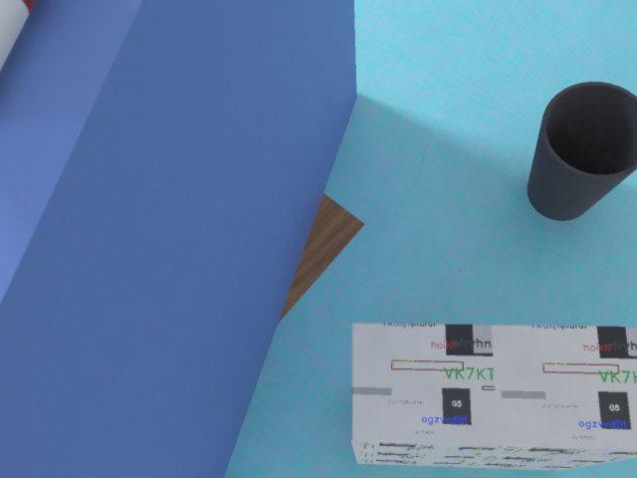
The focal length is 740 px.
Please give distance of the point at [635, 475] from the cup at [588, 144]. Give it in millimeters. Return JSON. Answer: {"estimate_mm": 260}
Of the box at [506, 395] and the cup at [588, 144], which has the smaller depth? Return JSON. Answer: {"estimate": "box"}
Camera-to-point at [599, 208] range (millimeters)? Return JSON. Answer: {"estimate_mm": 642}
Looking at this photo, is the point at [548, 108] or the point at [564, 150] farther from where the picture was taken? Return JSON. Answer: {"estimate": "point at [564, 150]"}
